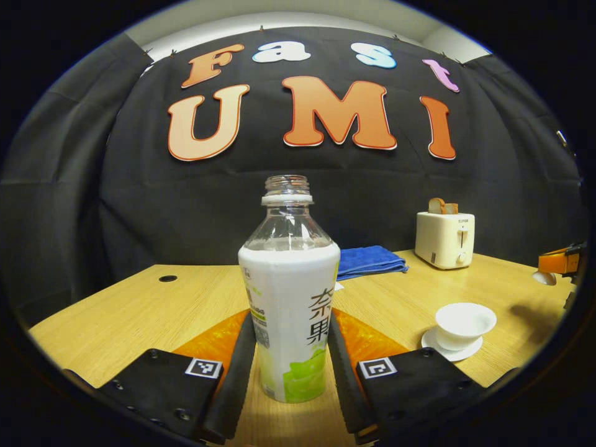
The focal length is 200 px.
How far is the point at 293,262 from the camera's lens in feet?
0.299

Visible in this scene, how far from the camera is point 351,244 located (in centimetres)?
67.4

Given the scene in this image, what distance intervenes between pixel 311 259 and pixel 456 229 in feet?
1.785

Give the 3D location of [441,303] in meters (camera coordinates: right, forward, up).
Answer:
(0.273, 0.272, -0.168)

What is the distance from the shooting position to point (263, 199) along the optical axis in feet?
0.363

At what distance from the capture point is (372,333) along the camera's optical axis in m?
0.095

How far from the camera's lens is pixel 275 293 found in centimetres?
9.4

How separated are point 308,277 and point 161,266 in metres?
0.709

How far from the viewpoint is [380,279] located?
456 millimetres

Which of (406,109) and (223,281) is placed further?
(406,109)

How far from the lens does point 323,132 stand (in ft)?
1.952

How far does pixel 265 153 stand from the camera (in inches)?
23.61

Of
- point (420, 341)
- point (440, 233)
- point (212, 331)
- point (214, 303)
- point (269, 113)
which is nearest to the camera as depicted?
point (212, 331)

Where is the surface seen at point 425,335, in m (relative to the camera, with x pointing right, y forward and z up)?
(0.177, 0.187, -0.171)

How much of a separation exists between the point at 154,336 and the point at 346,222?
631mm

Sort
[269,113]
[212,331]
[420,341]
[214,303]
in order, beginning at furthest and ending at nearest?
[269,113] → [214,303] → [420,341] → [212,331]

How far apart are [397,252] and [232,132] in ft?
2.509

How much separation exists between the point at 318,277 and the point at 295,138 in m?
0.607

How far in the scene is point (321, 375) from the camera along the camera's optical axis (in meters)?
0.115

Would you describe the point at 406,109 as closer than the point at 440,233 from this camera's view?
No

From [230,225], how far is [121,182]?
21.38 inches

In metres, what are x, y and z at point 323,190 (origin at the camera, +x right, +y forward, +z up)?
(0.084, 0.632, 0.122)

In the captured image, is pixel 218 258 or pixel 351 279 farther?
pixel 218 258
